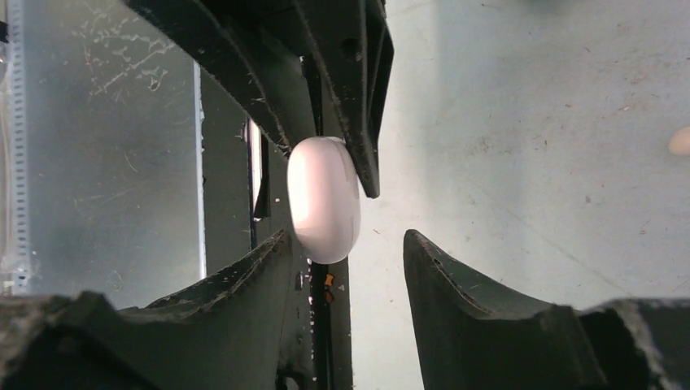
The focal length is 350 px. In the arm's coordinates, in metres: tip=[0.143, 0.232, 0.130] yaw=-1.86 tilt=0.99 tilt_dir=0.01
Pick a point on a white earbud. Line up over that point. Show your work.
White earbud: at (322, 175)
Where the gripper would land: (346, 237)
Error right in the picture ≈ -0.001 m
Error up in the picture ≈ 0.026 m
Picture right, in the arm's axes = (cos(yaw), sin(yaw)) = (cos(-1.86), sin(-1.86)) = (-0.285, -0.958)
Picture up, in the arm's axes = (-sin(yaw), cos(yaw)) = (0.958, -0.285)
Move = error right * picture right + error up * picture up = -0.001 * (-0.285, -0.958) + 0.026 * (0.958, -0.285) = (0.025, -0.006) m
Goal = tip + move = (0.143, 0.232) + (0.025, -0.006) = (0.168, 0.226) m
Length of the move = sqrt(0.025^2 + (-0.006)^2) = 0.026 m
Lined up already (within 0.02 m)? 0.026 >= 0.02, so no
